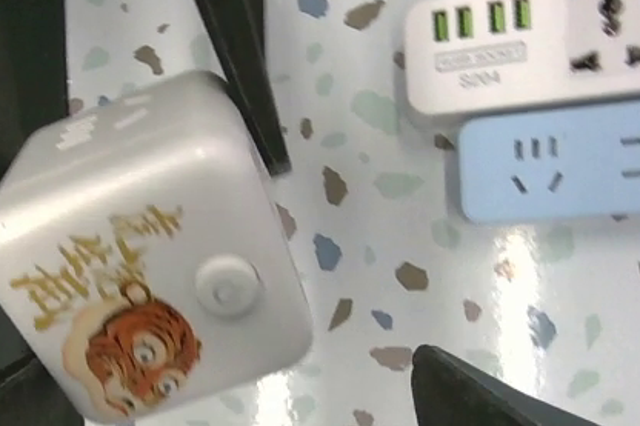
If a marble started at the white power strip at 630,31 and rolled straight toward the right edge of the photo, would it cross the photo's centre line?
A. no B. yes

A.

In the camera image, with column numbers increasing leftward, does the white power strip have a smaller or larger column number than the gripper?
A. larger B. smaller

B.

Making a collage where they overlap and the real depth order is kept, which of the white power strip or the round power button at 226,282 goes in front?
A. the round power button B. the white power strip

A.

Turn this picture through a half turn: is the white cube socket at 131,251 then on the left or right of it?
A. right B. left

A.

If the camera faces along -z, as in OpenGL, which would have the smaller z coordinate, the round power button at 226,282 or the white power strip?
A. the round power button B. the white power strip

B.

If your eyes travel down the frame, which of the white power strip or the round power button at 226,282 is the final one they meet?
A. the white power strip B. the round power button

B.

